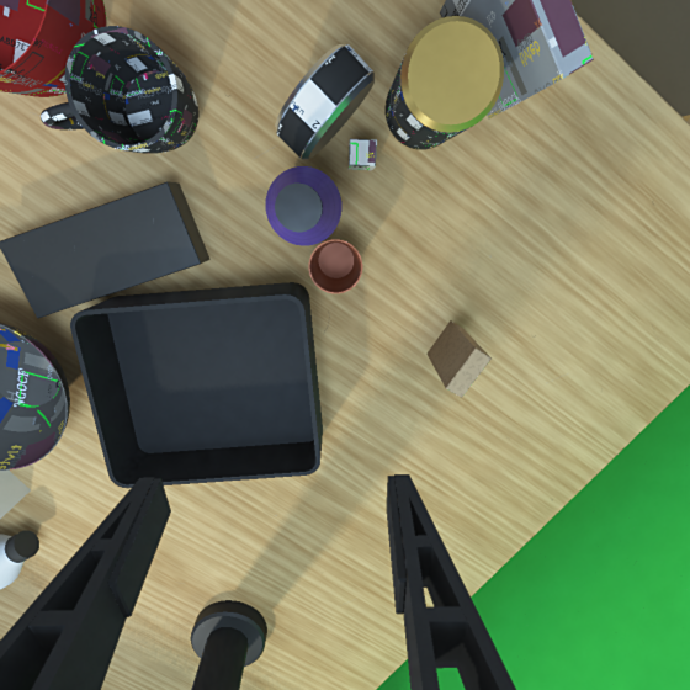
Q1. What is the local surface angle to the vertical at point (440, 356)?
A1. About 0°.

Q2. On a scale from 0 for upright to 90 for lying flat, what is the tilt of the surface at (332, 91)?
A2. About 83°.

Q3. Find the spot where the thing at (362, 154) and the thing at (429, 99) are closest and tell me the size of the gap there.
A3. About 2 cm.

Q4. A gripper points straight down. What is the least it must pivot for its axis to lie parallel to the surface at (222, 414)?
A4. About 90°.

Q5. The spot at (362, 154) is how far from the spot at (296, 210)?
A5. About 11 cm.

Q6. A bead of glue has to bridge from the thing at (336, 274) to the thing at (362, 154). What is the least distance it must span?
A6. About 6 cm.

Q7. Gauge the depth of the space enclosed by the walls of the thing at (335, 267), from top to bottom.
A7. About 4 cm.

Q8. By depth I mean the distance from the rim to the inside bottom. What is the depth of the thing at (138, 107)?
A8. About 7 cm.

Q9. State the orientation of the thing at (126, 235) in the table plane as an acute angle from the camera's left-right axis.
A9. About 18°.

